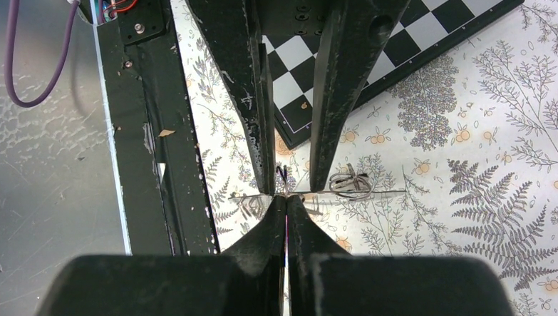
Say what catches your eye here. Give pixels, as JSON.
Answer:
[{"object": "keyring", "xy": [350, 178]}]

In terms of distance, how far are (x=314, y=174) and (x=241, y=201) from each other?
272 millimetres

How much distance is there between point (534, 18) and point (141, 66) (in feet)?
1.684

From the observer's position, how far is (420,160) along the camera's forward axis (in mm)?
359

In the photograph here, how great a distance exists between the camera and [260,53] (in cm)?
11.5

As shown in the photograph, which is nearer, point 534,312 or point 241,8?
point 241,8

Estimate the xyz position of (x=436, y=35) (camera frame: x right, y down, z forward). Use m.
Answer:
(0.185, -0.144, 0.355)

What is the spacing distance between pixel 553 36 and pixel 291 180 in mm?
349

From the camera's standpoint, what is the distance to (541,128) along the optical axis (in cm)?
33.6

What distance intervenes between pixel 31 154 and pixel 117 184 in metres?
0.161

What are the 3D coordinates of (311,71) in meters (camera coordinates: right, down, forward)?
(0.041, -0.106, 0.381)

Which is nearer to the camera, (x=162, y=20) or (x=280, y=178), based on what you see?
(x=280, y=178)

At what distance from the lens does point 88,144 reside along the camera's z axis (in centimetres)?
45.7

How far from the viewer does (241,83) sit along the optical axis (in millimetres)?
110

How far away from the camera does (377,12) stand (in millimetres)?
91

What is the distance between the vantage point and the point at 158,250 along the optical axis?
1.346 ft

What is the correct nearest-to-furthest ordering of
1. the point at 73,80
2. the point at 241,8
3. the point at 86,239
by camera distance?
the point at 241,8 < the point at 86,239 < the point at 73,80

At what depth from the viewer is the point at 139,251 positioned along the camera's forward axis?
1.365ft
